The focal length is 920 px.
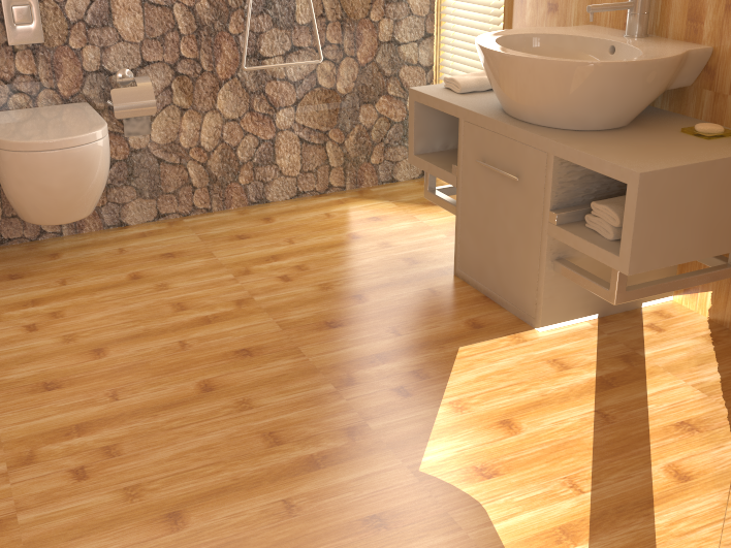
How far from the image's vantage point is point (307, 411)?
7.56 feet

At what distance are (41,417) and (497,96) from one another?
1.58 meters

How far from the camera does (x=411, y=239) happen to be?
340 centimetres

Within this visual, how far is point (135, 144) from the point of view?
344 cm

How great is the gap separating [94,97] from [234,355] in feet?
4.27

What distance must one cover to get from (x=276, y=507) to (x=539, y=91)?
1334 mm

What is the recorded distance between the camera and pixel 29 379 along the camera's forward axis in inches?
96.7

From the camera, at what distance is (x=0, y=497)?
1.97m

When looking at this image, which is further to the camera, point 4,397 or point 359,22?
point 359,22

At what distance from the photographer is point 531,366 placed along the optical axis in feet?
8.24

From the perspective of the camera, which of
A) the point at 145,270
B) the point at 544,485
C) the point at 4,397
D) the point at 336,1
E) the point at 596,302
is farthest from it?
the point at 336,1

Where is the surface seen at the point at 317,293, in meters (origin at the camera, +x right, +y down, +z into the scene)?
(-0.16, 0.06, 2.96)

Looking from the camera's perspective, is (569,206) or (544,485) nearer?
(544,485)

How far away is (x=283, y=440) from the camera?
7.16ft

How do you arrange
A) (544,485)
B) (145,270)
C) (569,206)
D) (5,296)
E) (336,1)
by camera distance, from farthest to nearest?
(336,1) → (145,270) → (5,296) → (569,206) → (544,485)

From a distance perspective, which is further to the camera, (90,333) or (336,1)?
(336,1)

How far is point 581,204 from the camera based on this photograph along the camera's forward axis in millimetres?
2596

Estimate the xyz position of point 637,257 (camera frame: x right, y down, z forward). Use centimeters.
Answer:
(67, -4, 230)

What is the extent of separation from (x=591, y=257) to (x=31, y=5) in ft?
6.69

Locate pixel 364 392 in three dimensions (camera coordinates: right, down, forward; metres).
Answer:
(0.00, 0.31, 2.39)

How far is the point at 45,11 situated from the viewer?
3.13 meters

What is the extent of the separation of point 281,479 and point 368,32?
2.21m

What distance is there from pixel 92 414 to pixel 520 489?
1074 millimetres
